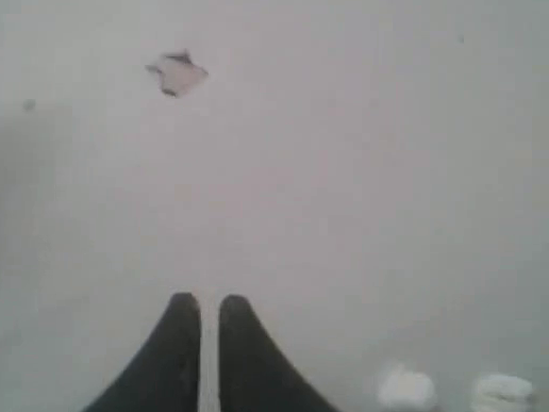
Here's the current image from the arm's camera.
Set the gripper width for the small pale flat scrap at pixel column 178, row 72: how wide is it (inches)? 0.7 inches
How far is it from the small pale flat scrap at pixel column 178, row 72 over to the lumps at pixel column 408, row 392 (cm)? 16.4 centimeters
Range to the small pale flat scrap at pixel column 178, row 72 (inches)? 9.4 inches
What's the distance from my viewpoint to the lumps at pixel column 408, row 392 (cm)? 20.6 centimeters
